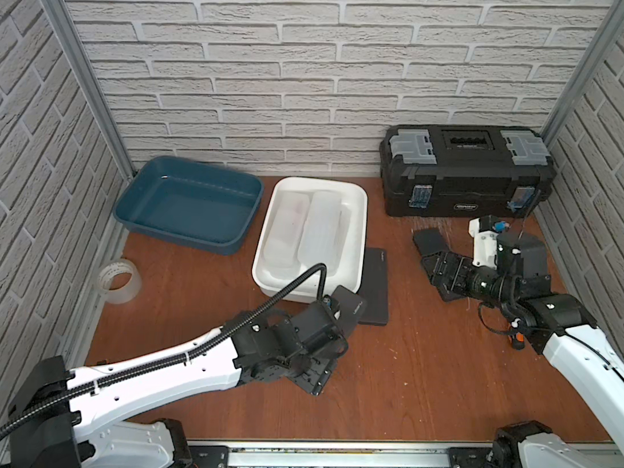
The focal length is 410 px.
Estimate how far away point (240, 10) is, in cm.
90.5
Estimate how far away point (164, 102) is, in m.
1.090
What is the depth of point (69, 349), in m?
0.946
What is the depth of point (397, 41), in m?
0.960
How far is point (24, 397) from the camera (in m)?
0.438
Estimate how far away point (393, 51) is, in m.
0.983
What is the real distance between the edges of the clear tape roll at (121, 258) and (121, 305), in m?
0.110
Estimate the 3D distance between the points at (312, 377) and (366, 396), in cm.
24.3
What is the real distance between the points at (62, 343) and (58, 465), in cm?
63.5
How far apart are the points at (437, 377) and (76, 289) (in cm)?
86.3
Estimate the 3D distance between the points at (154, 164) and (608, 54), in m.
1.151
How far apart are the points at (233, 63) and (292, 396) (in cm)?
76.7
